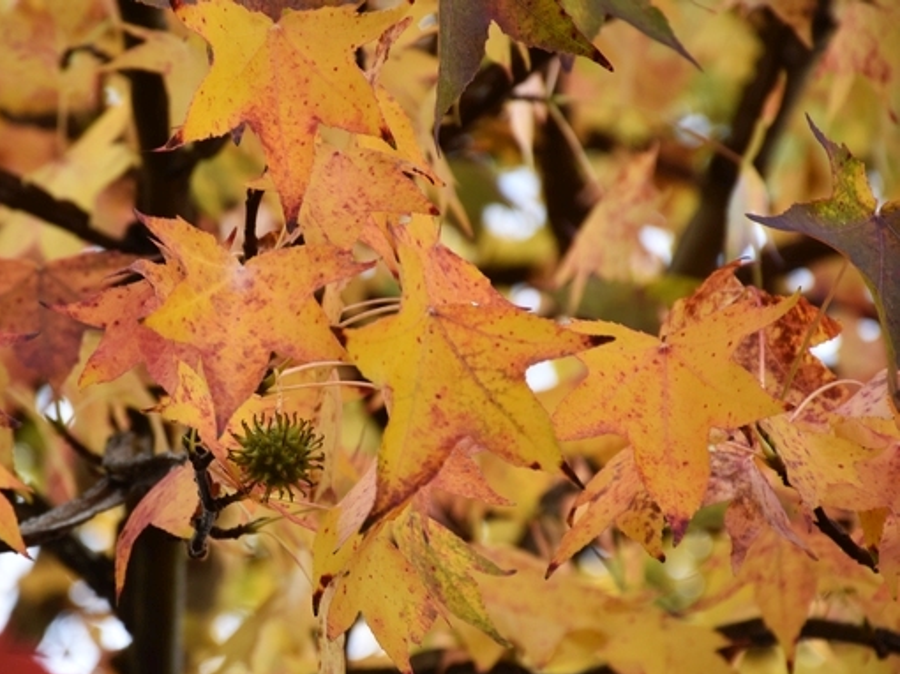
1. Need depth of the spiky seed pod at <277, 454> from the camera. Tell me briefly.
The spiky seed pod at <277, 454> lies at roughly 703 mm from the camera.
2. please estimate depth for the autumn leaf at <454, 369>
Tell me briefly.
The camera is separated from the autumn leaf at <454, 369> by 645 mm.
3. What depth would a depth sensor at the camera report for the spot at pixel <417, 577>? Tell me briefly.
In this image, the depth of the spot at pixel <417, 577> is roughly 703 mm.
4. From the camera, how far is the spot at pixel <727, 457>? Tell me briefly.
The spot at pixel <727, 457> has a depth from the camera of 713 mm.
